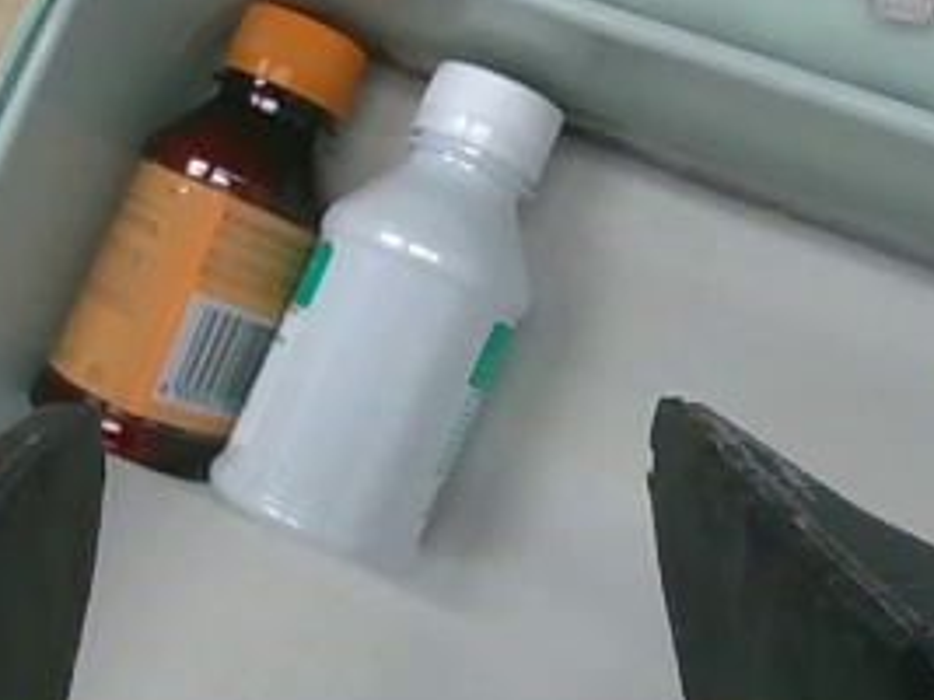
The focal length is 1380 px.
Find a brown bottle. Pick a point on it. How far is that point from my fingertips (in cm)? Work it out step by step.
Where the fingertips would meet: pixel (368, 436), depth ≈ 14.9 cm
Brown bottle: pixel (180, 309), depth ≈ 27.7 cm
Ahead = object depth - fingertip depth = 27.7 - 14.9 = 12.8 cm
Right of the fingertips ≈ -3.9 cm
Down from the fingertips ≈ -1.0 cm
Distance = √(ahead² + right² + down²) = √(12.8² + (-3.9)² + (-1.0)²) = 13.4 cm
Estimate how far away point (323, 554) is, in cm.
30.3
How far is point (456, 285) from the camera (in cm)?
26.6
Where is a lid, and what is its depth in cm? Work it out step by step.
Pixel: (278, 47)
Edge pixels: (240, 28), (357, 84)
Span in pixels = √((357 - 240)² + (84 - 28)²) = 130 px
Actual span ≈ 2.7 cm
Depth = focal length × actual span / span in pixels = 1380 × 2.7 / 130 = 28.7 cm
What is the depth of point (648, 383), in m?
0.290
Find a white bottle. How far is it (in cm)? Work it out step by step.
Pixel: (411, 299)
Edge pixels: (304, 537), (506, 83)
Span in pixels = √((506 - 304)² + (537 - 83)²) = 497 px
Actual span ≈ 9.7 cm
Depth = focal length × actual span / span in pixels = 1380 × 9.7 / 497 = 26.9 cm
